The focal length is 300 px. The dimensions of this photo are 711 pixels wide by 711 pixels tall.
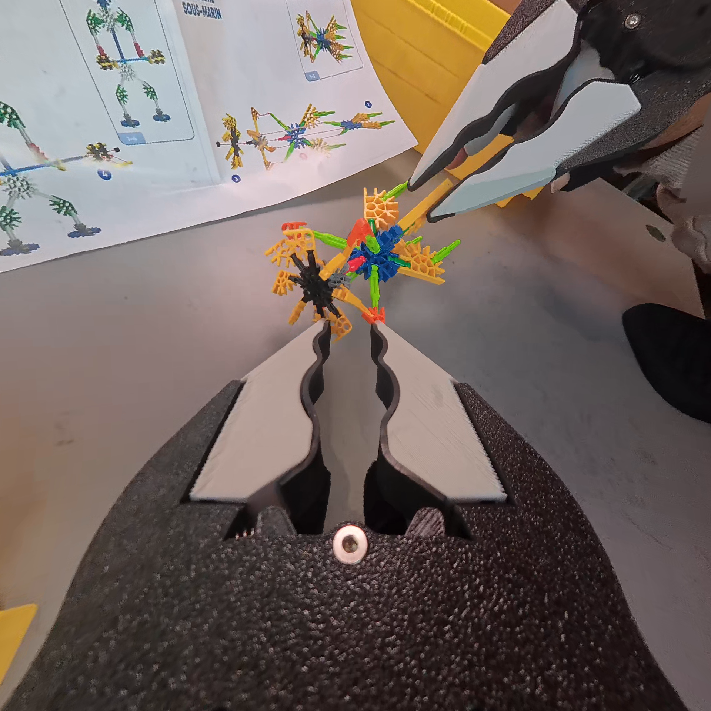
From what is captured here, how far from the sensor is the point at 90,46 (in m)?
0.16

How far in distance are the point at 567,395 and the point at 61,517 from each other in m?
0.32

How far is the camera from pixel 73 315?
0.16 m

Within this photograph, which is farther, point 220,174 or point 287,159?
point 287,159

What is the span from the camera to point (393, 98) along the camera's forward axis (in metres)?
0.33

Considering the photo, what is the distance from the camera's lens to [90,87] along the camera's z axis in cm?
16.9

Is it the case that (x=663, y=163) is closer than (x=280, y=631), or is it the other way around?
(x=280, y=631)

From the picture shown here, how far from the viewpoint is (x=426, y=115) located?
32.2 centimetres

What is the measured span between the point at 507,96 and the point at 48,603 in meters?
0.30

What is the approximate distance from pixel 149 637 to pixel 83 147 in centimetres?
25.7

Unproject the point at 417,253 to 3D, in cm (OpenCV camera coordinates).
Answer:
(3.8, -6.3, 18.5)

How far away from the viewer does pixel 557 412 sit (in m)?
0.23

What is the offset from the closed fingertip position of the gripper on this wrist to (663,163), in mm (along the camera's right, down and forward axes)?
(211, -117, 52)

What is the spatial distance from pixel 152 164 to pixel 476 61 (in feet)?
0.95

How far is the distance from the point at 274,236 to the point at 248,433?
0.621ft

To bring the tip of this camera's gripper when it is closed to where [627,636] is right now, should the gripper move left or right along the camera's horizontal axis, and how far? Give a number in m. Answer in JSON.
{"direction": "right", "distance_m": 0.041}

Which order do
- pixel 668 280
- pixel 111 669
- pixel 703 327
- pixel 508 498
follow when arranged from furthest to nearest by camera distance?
pixel 668 280, pixel 703 327, pixel 508 498, pixel 111 669

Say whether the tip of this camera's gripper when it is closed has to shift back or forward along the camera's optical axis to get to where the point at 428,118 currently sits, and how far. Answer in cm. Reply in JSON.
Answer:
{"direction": "forward", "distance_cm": 17.0}

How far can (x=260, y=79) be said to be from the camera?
0.23 m

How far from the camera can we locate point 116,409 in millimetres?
144

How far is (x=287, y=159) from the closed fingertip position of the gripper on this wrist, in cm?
19.2

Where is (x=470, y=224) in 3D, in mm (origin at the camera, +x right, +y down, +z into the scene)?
(122, -138, 316)

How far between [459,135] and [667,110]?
91mm

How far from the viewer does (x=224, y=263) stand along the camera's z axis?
0.662ft

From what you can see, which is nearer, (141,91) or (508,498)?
(508,498)

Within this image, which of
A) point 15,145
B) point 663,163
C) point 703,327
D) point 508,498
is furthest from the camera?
point 703,327

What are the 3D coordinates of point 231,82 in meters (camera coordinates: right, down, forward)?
(-0.092, -0.202, 0.220)
